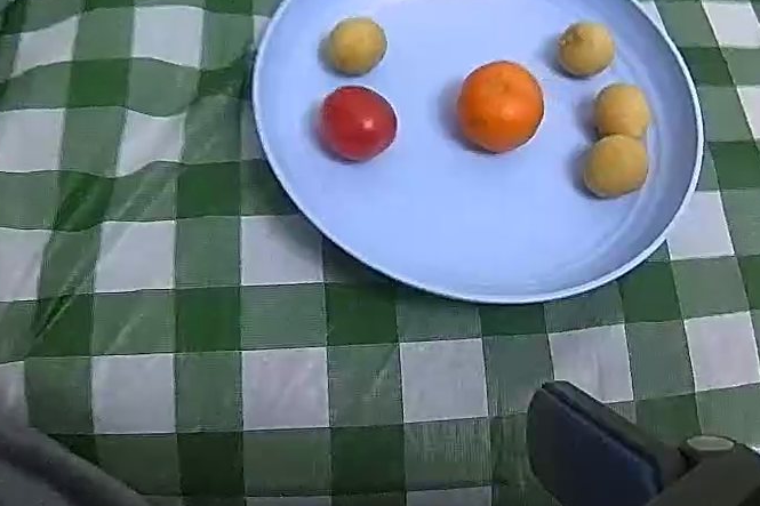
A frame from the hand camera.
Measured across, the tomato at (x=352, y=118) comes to 31 millimetres.
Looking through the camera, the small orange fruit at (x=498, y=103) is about 336 millimetres away.
